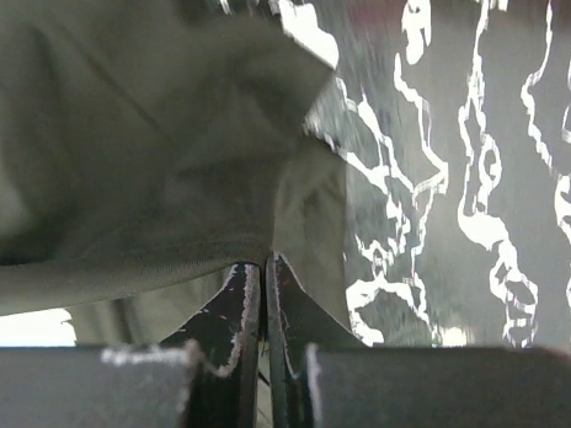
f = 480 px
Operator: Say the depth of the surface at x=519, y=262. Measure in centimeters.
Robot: 28.1cm
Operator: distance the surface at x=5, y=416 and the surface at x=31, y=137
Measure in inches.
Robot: 8.3in
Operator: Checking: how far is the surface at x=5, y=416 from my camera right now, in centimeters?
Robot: 3.1cm
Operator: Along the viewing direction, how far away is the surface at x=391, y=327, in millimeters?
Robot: 288mm
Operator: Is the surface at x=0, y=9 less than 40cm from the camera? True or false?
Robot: true
